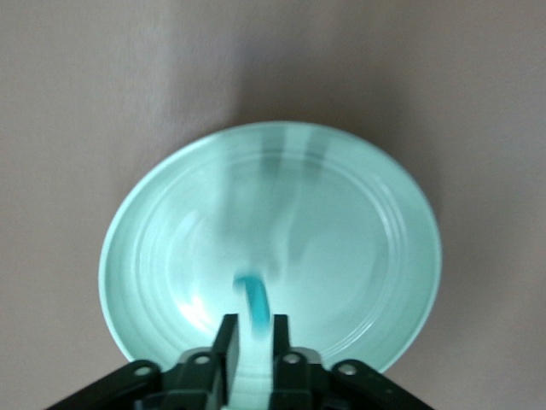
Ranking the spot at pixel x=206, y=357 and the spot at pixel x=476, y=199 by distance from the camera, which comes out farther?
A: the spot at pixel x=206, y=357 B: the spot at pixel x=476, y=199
B
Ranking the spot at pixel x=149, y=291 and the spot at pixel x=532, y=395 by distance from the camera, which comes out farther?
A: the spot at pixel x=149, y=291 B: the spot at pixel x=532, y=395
B
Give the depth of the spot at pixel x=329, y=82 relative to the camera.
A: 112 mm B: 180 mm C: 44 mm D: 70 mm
B
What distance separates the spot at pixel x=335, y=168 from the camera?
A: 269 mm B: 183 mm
B
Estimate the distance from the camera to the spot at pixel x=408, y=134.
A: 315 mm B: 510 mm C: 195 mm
C
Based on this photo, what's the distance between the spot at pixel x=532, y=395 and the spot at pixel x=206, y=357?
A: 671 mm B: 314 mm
B
